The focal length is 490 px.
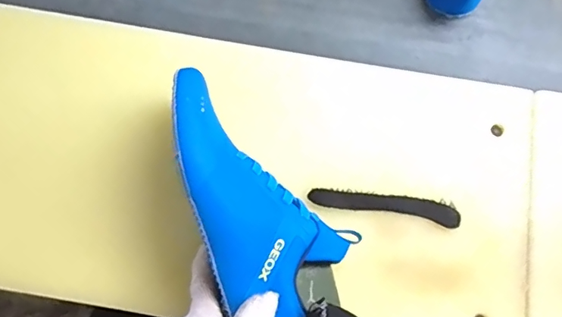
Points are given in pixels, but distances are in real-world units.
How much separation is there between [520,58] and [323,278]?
1.194ft

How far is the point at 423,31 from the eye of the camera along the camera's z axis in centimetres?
56.5

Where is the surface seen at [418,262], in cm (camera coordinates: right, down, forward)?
(12.2, 9.2, 43.4)

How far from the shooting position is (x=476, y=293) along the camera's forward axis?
431 millimetres

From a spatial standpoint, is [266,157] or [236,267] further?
[266,157]

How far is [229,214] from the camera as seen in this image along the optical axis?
0.36 metres

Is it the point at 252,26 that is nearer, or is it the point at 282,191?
the point at 282,191

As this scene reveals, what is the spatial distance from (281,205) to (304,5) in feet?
0.96

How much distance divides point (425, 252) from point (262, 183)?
0.17 meters

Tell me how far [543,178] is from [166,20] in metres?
0.43

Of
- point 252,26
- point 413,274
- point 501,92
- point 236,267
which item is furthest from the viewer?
point 252,26

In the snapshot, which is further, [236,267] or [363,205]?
[363,205]

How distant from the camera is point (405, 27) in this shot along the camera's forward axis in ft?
1.86

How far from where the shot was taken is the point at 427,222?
0.45 metres

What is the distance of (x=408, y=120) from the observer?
0.47m

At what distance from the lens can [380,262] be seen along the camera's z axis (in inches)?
16.81

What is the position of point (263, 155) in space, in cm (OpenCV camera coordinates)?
(-1.6, -0.3, 45.2)

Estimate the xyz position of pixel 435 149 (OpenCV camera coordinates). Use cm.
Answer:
(14.7, -0.9, 46.3)

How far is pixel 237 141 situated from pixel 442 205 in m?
0.20

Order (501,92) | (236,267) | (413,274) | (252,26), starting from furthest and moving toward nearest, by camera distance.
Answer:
1. (252,26)
2. (501,92)
3. (413,274)
4. (236,267)

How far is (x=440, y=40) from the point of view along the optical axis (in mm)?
562

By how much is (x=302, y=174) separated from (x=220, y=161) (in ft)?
0.35

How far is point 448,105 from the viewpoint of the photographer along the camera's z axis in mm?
478
